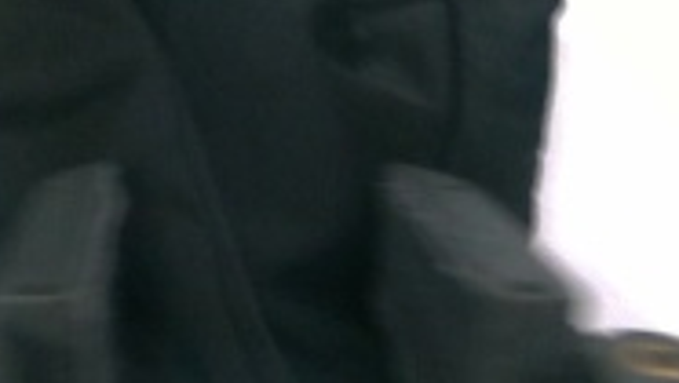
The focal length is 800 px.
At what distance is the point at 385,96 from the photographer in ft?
0.36

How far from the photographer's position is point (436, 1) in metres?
0.12

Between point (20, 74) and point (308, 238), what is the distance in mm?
47

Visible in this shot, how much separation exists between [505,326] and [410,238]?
17 millimetres

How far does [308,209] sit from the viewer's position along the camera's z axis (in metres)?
0.10

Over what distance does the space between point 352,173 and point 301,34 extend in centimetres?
2.1

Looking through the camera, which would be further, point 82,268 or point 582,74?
point 582,74

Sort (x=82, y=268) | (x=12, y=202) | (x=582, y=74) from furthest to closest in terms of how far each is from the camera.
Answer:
(x=582, y=74), (x=12, y=202), (x=82, y=268)

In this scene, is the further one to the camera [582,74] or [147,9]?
[582,74]

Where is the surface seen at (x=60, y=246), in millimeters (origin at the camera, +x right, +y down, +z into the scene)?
(-27, 5, 75)

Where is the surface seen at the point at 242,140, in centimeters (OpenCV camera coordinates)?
(-1.3, -0.7, 10.5)

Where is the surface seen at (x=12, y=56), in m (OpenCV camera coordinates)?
(-0.046, -0.019, 0.107)

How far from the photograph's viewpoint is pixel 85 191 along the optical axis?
86 mm

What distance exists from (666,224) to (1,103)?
0.354ft

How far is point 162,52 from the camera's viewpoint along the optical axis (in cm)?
10.9

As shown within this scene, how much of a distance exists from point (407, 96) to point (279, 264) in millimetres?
30

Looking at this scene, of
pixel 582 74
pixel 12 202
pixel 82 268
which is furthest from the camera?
pixel 582 74

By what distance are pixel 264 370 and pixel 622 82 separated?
0.09 meters

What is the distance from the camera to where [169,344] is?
9.5 cm

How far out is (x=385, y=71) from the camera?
11.3 cm

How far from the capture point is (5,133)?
104 mm

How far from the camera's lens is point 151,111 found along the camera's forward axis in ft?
0.34

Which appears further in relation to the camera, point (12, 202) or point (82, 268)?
point (12, 202)
